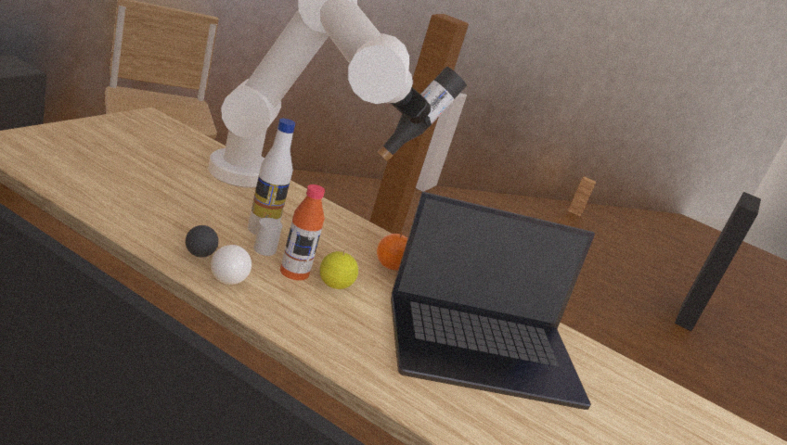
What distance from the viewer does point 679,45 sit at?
4.541 m

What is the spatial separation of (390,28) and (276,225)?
2736mm

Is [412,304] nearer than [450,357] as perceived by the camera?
No

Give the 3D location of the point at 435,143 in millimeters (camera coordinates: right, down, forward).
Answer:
(248, -467, 4169)

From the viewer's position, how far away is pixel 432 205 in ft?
4.079

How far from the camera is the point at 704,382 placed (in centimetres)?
323.3

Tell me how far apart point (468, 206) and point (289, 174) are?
34.4 cm

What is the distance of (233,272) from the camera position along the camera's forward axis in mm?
1164

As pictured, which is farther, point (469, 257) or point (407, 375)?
point (469, 257)

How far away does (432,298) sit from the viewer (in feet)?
4.297

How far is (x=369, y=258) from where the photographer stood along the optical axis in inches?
55.87

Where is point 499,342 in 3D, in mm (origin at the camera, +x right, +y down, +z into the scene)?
(188, 213, 1255)

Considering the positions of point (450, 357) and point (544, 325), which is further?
point (544, 325)

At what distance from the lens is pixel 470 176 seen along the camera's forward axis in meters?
4.503

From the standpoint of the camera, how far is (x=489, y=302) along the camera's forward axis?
1.323 m

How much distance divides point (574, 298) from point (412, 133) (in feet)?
7.755

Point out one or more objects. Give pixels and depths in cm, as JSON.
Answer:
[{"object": "cylinder", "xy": [267, 236], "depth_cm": 129.8}, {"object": "ball", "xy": [231, 264], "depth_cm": 116.2}]

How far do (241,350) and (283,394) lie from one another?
1829 millimetres
